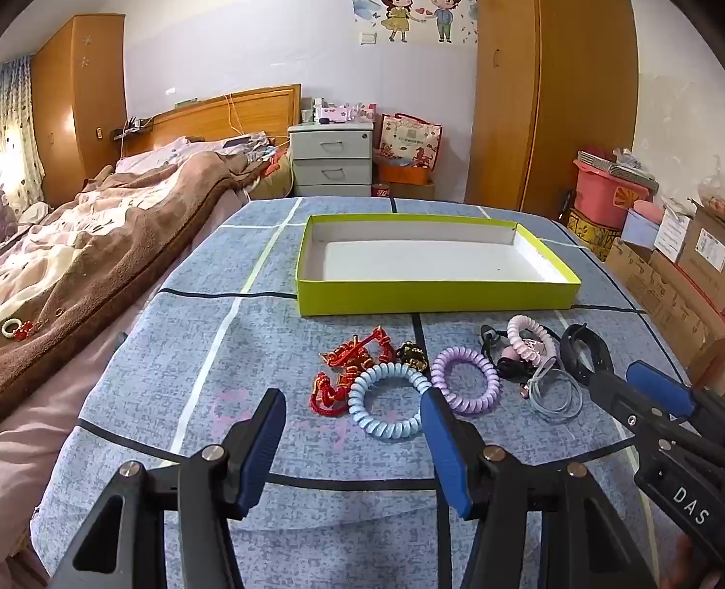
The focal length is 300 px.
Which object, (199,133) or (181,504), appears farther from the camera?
(199,133)

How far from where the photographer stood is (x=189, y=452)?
0.447ft

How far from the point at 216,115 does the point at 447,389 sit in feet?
6.670

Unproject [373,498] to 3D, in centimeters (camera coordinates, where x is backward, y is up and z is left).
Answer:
(-12.3, -10.1, -0.6)

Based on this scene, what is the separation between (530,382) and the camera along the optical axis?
17.6cm

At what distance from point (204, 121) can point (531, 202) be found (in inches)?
75.27

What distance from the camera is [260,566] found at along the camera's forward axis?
90 millimetres

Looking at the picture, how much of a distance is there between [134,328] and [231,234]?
0.642 feet

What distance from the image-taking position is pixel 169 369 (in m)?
0.186

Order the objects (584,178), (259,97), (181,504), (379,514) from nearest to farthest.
(181,504)
(379,514)
(584,178)
(259,97)

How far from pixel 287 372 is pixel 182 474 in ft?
0.457

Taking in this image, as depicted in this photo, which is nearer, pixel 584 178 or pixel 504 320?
pixel 504 320

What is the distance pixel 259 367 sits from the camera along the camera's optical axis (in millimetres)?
199

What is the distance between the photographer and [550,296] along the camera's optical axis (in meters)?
0.249

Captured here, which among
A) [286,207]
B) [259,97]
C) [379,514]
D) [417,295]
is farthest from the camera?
[259,97]

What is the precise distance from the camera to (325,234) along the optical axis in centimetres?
35.4

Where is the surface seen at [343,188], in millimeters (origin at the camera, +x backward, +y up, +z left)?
(-1420, 529, 92)

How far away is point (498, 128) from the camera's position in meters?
1.174

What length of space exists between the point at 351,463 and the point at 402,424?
0.117 ft

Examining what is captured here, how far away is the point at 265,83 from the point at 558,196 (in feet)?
5.697

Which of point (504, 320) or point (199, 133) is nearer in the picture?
point (504, 320)

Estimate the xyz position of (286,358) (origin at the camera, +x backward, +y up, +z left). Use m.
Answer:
(-0.206, -0.046, 0.055)

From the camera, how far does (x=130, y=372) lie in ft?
0.584
